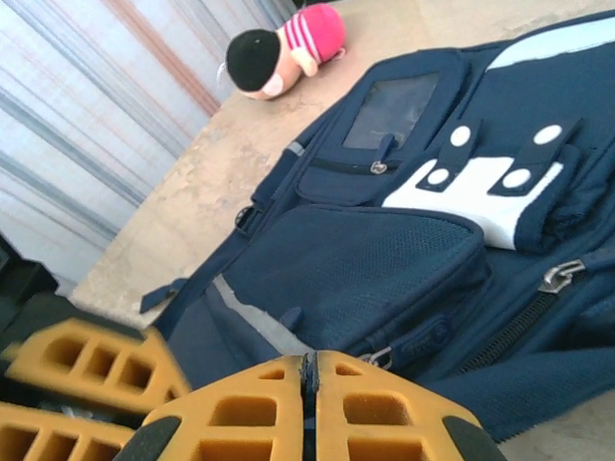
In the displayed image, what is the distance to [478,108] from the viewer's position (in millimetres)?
282

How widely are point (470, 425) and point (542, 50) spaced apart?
293 mm

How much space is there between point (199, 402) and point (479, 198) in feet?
0.665

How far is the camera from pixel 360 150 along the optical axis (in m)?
0.346

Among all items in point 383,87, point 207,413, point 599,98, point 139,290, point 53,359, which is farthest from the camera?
point 139,290

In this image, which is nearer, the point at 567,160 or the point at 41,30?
the point at 567,160

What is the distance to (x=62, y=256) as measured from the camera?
2.131 ft

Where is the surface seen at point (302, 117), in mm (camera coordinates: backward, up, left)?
(-535, 154, 7)

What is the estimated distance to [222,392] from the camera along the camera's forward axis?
0.235 feet

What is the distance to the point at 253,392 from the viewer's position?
7.2 centimetres

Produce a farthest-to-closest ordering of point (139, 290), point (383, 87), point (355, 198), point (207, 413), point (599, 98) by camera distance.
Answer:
point (139, 290), point (383, 87), point (355, 198), point (599, 98), point (207, 413)

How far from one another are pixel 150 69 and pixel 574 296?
2.270 ft

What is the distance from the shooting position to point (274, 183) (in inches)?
15.99

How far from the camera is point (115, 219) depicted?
2.265ft

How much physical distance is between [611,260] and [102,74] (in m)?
0.694

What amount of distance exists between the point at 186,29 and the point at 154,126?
0.179 m

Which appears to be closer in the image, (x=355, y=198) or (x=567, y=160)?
(x=567, y=160)

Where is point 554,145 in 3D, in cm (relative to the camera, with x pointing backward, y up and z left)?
(-21.1, 4.6, -13.5)

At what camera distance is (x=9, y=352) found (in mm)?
121

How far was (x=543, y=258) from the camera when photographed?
7.73 inches

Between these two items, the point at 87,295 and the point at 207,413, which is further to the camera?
the point at 87,295

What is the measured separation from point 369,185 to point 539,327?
0.542 feet

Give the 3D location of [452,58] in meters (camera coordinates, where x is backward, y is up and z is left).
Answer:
(-0.334, 0.148, -0.124)
